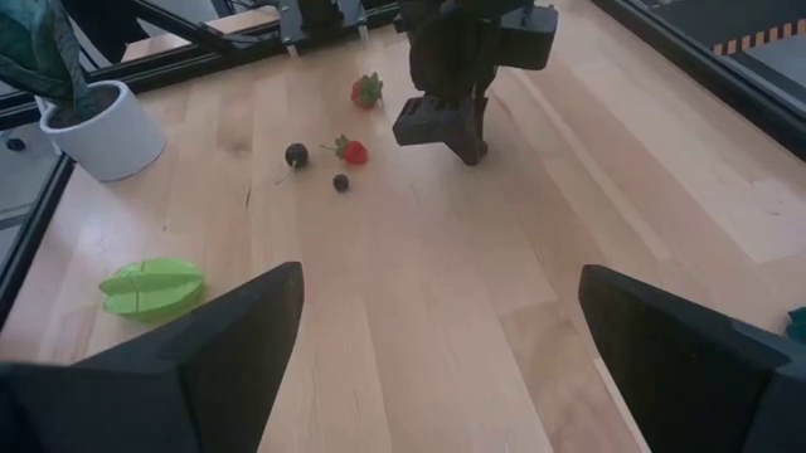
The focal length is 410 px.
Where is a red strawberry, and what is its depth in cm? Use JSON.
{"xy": [368, 87], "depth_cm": 46.8}
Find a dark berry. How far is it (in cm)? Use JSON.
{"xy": [297, 151], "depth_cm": 42.8}
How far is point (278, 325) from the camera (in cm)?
9.6
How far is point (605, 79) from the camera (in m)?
0.445
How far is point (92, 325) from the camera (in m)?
0.352
